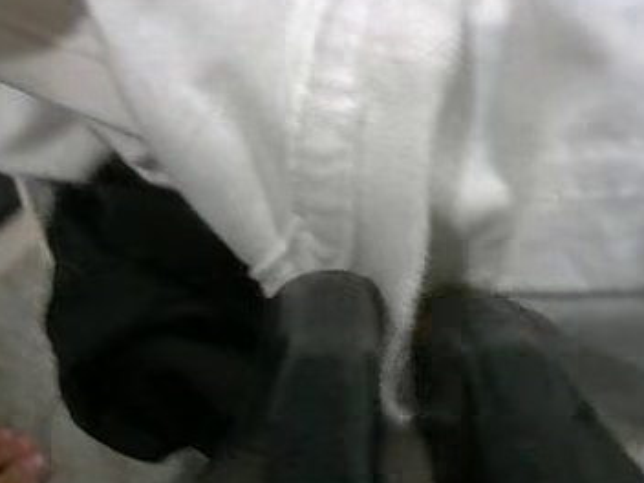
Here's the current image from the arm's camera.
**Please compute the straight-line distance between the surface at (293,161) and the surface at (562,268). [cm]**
~3.8 cm.

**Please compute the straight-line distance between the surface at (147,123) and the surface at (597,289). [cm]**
~6.7 cm.

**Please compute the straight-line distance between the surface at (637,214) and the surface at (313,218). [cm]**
~4.1 cm.

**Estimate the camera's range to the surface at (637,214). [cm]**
~9.2 cm.

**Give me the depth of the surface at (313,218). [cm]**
~9.4 cm.

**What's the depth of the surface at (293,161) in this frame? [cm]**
~9.6 cm.

